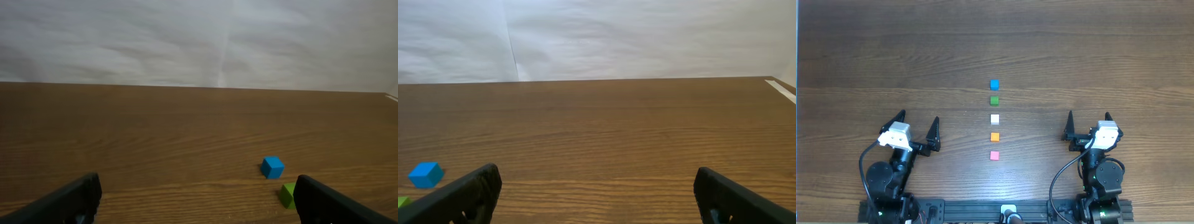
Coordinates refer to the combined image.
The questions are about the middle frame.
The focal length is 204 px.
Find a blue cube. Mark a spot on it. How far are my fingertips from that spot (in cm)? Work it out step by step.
Where the fingertips would meet: pixel (596, 177), depth ≈ 9.9 cm
Blue cube: pixel (426, 175), depth ≈ 29.1 cm
Ahead = object depth - fingertip depth = 29.1 - 9.9 = 19.2 cm
Right of the fingertips ≈ -24.6 cm
Down from the fingertips ≈ 5.7 cm
Total distance = √(ahead² + right² + down²) = √(19.2² + (-24.6)² + 5.7²) = 31.7 cm
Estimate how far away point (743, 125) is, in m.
0.43
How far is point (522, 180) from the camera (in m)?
0.31
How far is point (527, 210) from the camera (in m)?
0.27
